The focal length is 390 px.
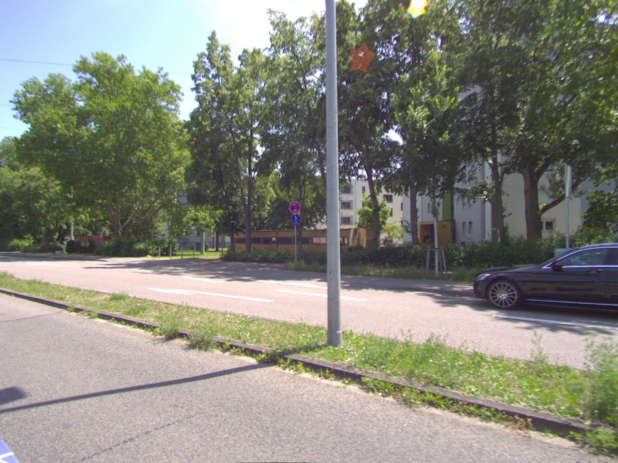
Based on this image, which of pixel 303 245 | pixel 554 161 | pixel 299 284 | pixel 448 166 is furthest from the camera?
pixel 303 245

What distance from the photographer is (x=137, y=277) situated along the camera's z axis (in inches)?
631

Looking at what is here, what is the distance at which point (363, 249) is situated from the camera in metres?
24.0

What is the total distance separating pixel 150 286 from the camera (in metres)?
12.5

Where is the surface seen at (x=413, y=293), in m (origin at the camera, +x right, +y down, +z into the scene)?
(3.12, 1.82, 11.91)

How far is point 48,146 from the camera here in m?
32.0

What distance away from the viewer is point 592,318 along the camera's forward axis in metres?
7.65

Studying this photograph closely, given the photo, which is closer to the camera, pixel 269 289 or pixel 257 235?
pixel 269 289

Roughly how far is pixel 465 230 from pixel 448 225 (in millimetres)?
1879

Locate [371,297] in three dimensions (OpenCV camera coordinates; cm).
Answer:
(167, 173, 1058)

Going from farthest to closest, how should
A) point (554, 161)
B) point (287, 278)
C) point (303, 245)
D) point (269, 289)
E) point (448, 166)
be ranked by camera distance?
point (303, 245) → point (554, 161) → point (287, 278) → point (448, 166) → point (269, 289)

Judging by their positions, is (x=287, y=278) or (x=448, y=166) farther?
(x=287, y=278)

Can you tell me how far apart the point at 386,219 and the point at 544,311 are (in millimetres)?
28990

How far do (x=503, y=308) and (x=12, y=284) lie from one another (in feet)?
49.0

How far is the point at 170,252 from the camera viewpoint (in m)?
35.8

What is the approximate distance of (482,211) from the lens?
40639 millimetres

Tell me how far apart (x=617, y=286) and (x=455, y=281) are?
21.5 ft

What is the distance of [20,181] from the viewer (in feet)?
160

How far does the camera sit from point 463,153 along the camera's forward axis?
1509cm

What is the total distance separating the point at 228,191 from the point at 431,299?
21672 mm

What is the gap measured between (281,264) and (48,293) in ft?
51.0

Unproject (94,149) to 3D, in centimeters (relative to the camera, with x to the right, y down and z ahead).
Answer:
(-1953, -727, 3373)

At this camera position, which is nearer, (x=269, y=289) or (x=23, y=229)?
(x=269, y=289)
